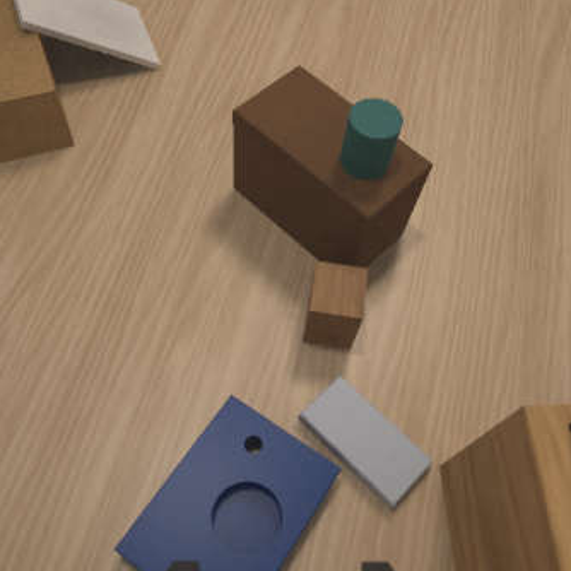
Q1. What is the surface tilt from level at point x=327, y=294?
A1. 0°

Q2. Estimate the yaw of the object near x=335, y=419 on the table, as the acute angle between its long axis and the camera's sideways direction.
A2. 45°

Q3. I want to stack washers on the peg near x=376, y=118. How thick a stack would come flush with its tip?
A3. 0.02 m

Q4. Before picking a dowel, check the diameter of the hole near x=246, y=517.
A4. 0.03 m

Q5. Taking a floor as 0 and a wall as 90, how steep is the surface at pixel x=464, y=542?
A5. 90°

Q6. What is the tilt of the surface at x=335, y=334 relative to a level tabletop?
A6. 90°

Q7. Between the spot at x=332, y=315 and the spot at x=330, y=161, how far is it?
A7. 0.06 m

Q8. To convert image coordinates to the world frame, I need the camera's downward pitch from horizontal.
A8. 59°

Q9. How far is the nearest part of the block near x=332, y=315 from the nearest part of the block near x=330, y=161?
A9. 0.01 m

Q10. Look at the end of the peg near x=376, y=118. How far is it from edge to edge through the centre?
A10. 0.02 m

